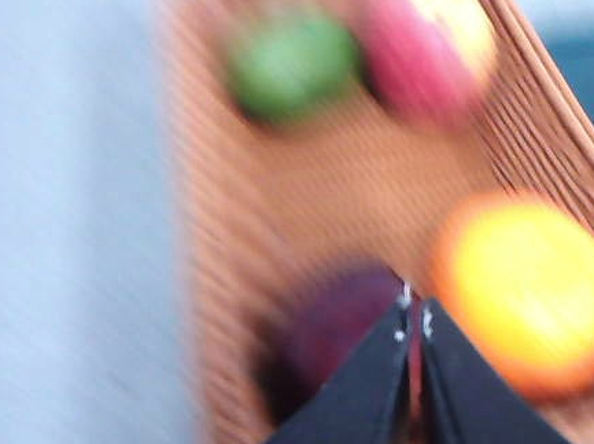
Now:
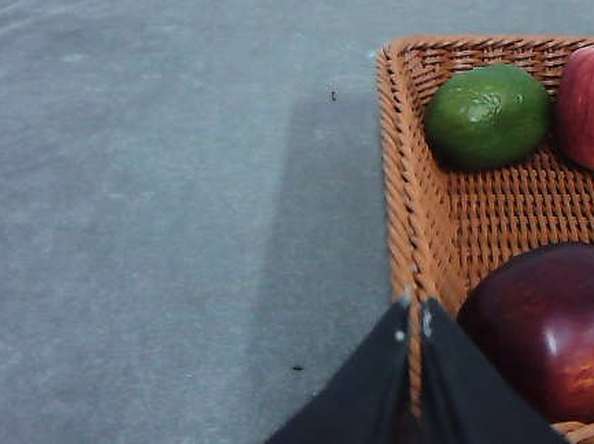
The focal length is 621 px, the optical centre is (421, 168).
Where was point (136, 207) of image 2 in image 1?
out of view
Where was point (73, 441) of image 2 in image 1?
out of view
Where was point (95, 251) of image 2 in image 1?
out of view
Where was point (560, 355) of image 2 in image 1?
hidden
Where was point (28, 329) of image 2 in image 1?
out of view
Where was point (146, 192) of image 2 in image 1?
out of view
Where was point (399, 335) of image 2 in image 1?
on the gripper
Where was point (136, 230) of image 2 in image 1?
out of view
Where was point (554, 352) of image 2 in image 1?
hidden
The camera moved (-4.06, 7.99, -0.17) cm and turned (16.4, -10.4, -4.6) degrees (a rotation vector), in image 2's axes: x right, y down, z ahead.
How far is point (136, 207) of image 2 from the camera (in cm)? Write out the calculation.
Match in image 1: out of view, so can't triangulate
Estimated depth ≈ 34.3 cm
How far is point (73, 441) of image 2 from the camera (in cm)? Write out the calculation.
Match in image 1: out of view, so can't triangulate
Estimated depth ≈ 22.5 cm
